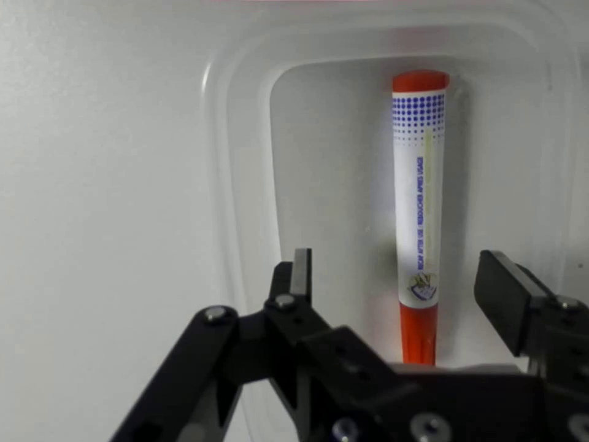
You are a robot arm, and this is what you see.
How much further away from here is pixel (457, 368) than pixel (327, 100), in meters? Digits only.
0.039

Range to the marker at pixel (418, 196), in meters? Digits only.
0.184

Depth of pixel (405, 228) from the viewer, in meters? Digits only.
0.192

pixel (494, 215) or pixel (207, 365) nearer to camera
pixel (207, 365)

